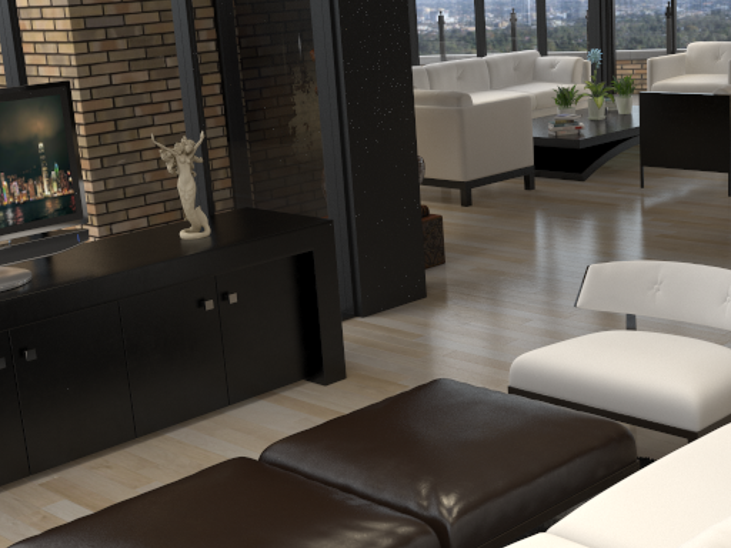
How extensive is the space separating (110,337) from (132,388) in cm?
24

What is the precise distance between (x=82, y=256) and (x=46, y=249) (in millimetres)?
223

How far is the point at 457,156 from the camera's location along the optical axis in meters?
9.47

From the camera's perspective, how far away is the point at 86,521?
3.28 meters

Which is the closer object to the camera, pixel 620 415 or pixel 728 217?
pixel 620 415

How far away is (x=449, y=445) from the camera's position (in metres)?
3.56

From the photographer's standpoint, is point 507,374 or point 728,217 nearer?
point 507,374

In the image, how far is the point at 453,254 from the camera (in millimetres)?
8010

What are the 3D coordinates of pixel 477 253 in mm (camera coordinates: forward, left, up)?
(7998, -716, 131)

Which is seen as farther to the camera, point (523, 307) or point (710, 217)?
point (710, 217)

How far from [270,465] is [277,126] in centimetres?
298

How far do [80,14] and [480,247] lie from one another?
342 centimetres

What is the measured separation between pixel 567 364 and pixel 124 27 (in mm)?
2602

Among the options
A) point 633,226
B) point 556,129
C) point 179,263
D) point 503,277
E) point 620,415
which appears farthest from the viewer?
point 556,129

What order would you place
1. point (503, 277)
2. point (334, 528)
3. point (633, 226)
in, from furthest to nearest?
point (633, 226) > point (503, 277) > point (334, 528)

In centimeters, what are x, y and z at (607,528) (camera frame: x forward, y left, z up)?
(291, -57, -60)

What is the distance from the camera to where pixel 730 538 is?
2.18 meters

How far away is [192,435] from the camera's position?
17.0 feet

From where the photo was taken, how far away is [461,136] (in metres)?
9.40

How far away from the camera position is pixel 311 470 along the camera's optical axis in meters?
3.63

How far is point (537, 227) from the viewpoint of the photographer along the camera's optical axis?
8624 millimetres

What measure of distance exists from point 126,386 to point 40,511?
0.68m

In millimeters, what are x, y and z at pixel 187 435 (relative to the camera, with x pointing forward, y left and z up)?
(5189, 722, -663)
